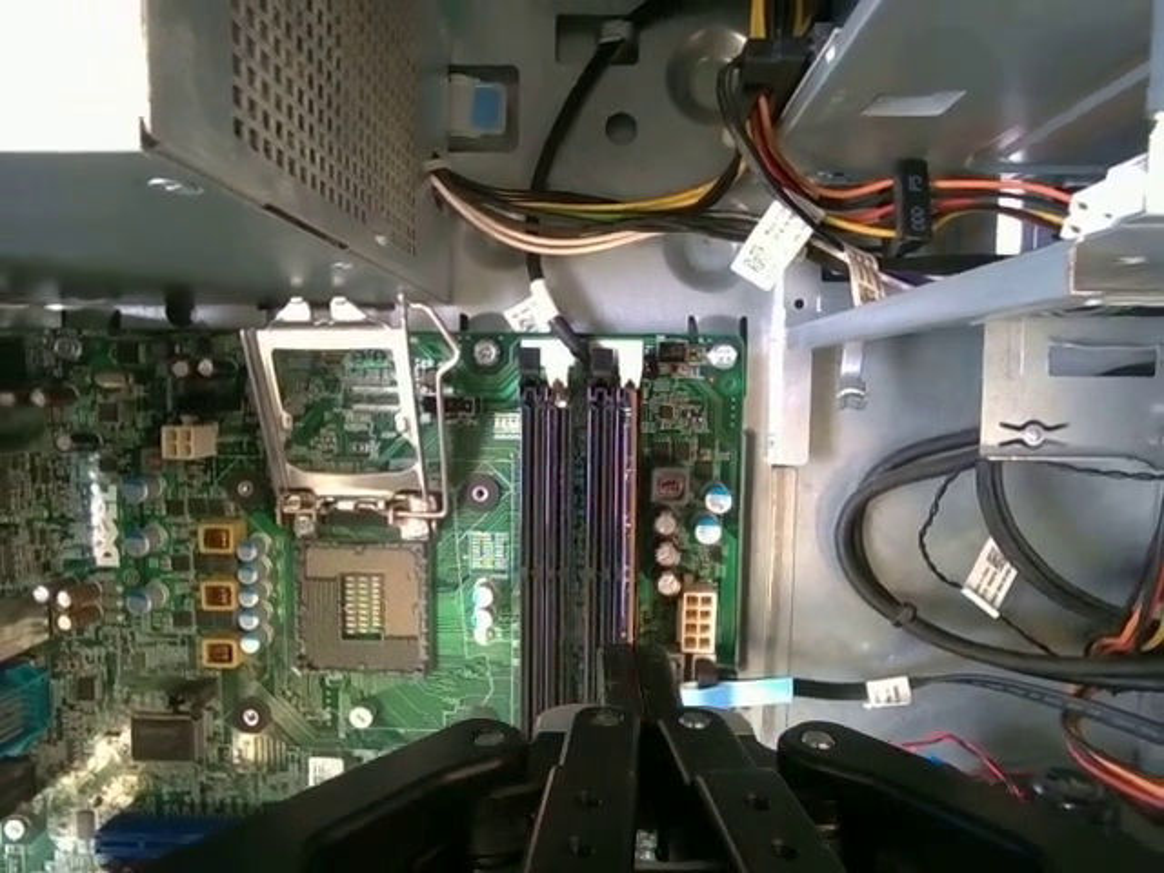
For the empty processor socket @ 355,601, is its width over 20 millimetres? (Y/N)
Y
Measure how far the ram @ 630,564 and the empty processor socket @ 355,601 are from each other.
88 millimetres
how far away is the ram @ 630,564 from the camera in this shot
214 millimetres
